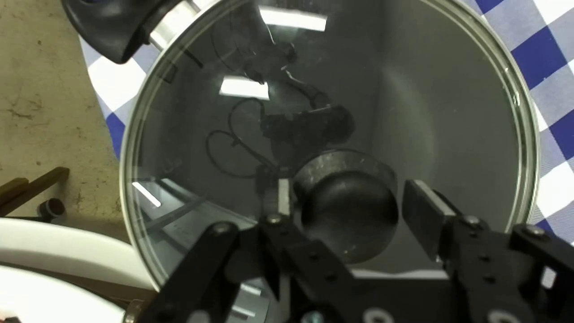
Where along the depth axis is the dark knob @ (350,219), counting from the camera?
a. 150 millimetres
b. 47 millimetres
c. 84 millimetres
a. 150 millimetres
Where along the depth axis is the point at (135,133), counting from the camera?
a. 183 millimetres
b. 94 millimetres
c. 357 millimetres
a. 183 millimetres
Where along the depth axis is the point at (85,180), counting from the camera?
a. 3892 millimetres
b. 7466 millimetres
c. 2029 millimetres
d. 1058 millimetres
d. 1058 millimetres
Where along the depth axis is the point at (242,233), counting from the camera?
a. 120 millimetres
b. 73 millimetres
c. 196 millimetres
a. 120 millimetres
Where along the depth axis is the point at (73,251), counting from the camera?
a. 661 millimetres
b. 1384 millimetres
a. 661 millimetres
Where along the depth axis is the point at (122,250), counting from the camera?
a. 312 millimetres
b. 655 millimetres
b. 655 millimetres
